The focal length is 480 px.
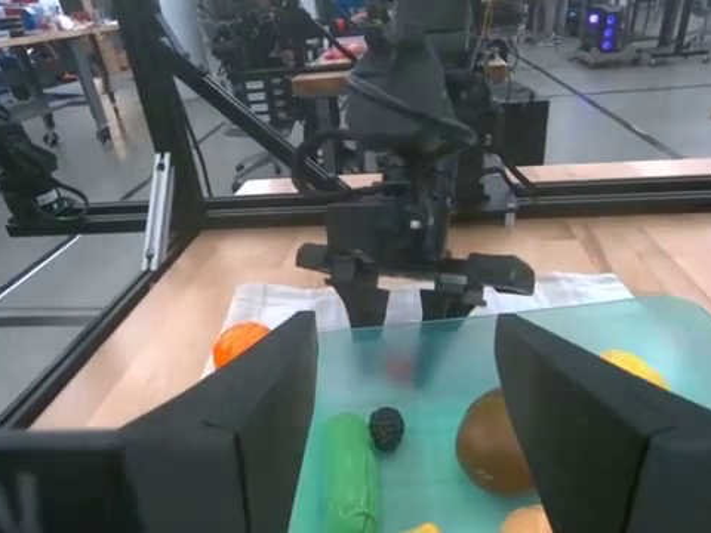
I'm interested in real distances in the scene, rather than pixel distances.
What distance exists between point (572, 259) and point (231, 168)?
112.68 inches

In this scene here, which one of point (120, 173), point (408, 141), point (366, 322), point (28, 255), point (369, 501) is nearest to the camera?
point (369, 501)

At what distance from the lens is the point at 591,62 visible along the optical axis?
16.896ft

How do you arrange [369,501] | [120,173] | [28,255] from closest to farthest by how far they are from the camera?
[369,501], [28,255], [120,173]

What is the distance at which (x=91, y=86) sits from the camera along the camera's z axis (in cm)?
433.0

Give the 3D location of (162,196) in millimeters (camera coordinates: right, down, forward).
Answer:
(-238, -87, 592)

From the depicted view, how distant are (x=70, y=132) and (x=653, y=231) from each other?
5.318 metres

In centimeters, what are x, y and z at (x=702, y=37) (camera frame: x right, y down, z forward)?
(377.7, -248.8, 510.3)

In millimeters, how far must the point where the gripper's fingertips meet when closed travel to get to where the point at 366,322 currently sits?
269

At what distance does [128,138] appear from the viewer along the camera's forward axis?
4.233 meters

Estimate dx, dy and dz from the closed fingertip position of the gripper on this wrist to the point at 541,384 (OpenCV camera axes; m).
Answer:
(0.021, 0.003, -0.024)

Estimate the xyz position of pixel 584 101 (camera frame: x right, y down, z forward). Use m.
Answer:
(2.036, -1.471, 4.215)

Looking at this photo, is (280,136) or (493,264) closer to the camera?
(493,264)

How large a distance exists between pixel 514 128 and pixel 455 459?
2.229 metres

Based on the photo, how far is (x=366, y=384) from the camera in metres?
0.330

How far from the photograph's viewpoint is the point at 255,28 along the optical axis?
1.977 meters

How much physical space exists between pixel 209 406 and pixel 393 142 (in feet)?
0.862

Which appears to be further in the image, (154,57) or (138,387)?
(154,57)

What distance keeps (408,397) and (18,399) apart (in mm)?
306

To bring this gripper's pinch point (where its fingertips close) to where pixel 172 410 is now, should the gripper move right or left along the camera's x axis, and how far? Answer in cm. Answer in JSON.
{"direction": "left", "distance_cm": 3.6}

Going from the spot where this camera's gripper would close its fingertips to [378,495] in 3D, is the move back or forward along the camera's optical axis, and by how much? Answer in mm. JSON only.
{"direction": "forward", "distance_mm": 153}

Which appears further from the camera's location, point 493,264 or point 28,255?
point 28,255

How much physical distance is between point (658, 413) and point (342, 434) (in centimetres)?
24.9

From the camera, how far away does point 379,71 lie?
1.000 ft

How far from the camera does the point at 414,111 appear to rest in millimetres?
292

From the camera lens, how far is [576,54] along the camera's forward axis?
199.77 inches

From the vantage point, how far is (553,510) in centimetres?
8.3
